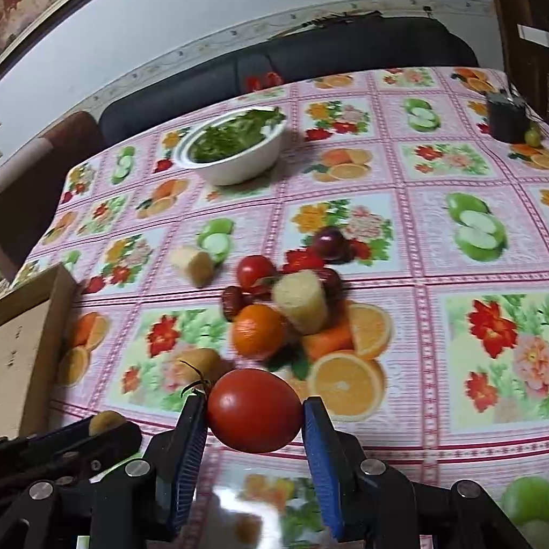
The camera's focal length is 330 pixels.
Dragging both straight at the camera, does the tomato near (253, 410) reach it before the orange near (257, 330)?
yes
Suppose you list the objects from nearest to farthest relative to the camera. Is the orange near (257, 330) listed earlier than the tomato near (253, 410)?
no
